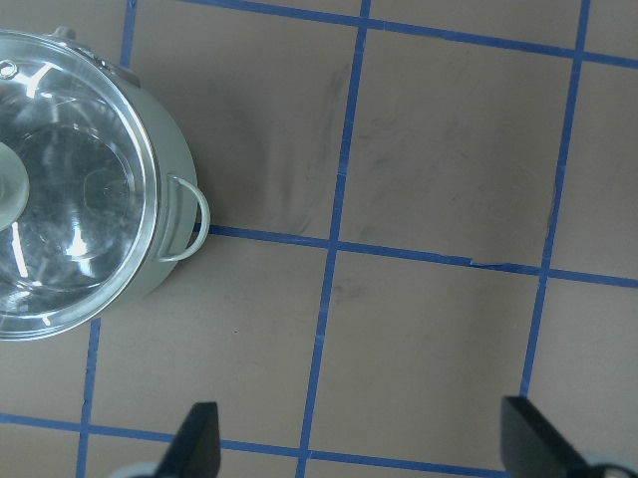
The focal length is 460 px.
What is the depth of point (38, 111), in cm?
40.6
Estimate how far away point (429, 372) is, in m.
0.511
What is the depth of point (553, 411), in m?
0.518
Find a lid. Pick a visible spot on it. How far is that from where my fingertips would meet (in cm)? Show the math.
Where the fingertips would meet: at (356, 409), depth ≈ 16.0 cm
Lid: at (78, 183), depth ≈ 42.7 cm
Ahead = object depth - fingertip depth = 42.7 - 16.0 = 26.7 cm
Right of the fingertips ≈ -24.0 cm
Down from the fingertips ≈ -10.9 cm
Total distance = √(ahead² + right² + down²) = √(26.7² + (-24.0)² + (-10.9)²) = 37.5 cm
